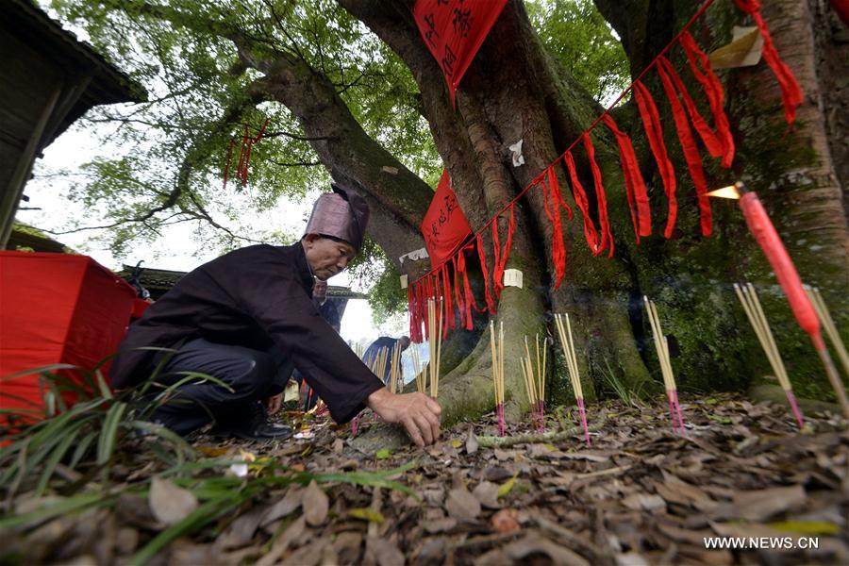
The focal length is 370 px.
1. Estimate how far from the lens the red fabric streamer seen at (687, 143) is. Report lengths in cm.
96.5 centimetres
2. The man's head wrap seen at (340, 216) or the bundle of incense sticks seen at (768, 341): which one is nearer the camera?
the bundle of incense sticks
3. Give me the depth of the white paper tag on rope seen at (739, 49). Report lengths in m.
0.931 metres
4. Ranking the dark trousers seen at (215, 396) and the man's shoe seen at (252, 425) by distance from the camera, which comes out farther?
the man's shoe
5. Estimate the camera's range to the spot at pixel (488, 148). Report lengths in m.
1.767 metres
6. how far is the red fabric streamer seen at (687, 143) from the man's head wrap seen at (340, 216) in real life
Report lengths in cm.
107.6 centimetres
